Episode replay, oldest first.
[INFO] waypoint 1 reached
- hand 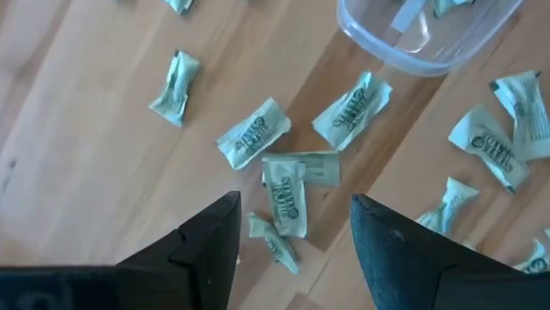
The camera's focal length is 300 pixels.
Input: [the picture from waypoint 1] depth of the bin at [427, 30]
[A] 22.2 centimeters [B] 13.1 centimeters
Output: A
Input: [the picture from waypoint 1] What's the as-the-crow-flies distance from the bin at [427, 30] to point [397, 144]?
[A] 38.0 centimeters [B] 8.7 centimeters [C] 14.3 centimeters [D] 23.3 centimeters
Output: B
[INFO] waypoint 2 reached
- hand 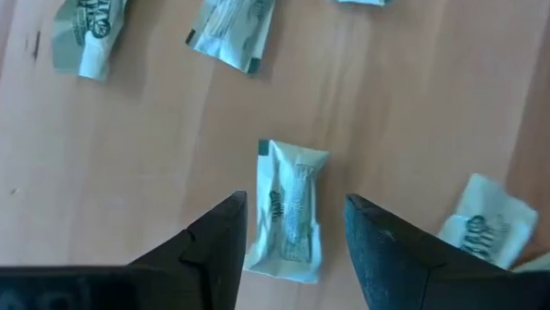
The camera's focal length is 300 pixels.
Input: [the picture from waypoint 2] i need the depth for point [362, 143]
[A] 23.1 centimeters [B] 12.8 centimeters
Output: B
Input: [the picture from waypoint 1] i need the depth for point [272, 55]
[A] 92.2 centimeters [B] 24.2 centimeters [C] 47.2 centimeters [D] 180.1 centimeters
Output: B
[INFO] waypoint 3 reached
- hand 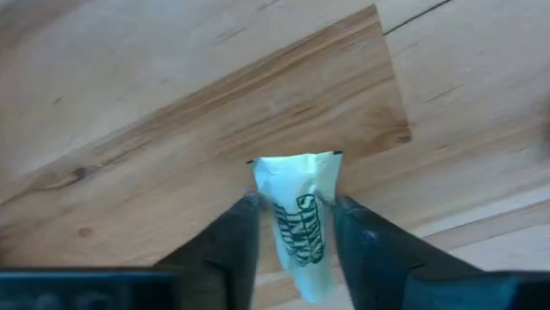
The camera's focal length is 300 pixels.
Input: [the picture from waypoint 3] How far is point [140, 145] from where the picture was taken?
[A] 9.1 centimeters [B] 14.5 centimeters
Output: A
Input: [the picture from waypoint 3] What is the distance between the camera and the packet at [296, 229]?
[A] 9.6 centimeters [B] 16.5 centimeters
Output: A
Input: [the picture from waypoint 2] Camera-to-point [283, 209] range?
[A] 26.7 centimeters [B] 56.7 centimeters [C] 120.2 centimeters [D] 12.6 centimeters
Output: D
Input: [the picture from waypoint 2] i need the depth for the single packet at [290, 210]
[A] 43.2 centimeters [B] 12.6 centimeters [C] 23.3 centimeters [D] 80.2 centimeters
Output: B
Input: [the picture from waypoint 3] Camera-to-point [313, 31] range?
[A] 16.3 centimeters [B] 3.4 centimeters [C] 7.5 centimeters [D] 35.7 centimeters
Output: C
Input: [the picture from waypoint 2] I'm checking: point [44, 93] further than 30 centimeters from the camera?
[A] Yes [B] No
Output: B
